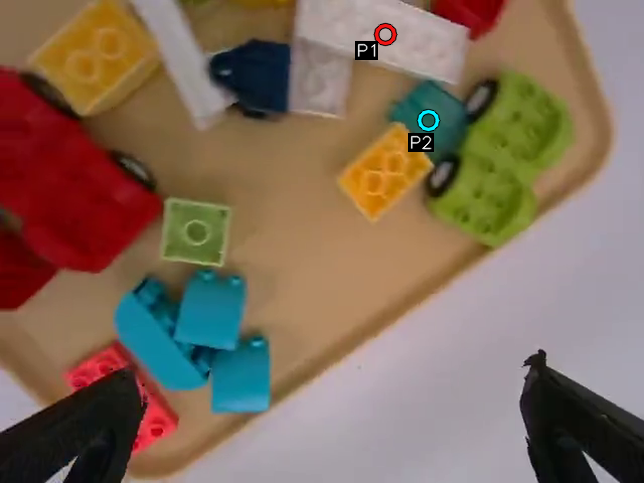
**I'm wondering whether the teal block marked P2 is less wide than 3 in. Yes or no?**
Yes.

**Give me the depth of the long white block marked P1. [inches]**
It's 8.0 in away.

